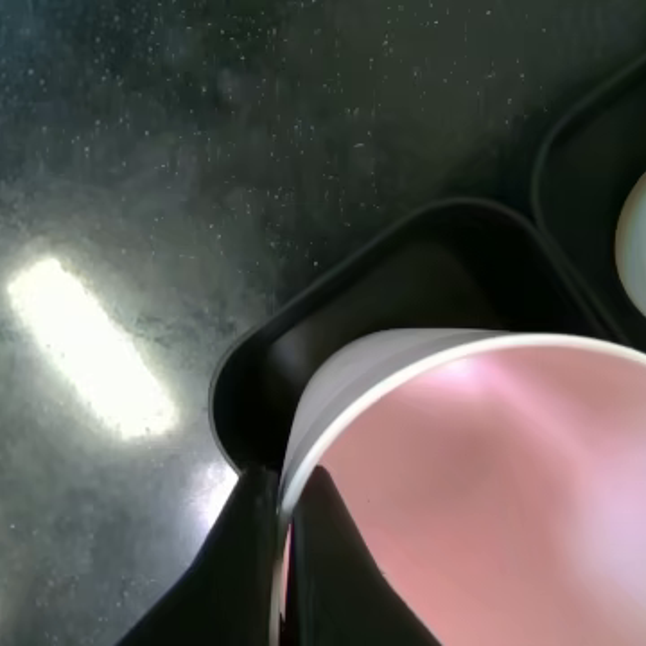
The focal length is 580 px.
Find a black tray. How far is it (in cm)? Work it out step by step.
Pixel: (458, 270)
Edges: (210, 394), (556, 256)
Size in the image = sqrt((556 - 210)^2 + (394 - 256)^2) = 373 px
True size: about 10.8 cm
Distance from the camera = focal length * true size / size in the image = 580 * 10.8 / 373 = 16.8 cm
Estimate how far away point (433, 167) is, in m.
0.169
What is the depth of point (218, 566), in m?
0.072
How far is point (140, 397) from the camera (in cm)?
18.1
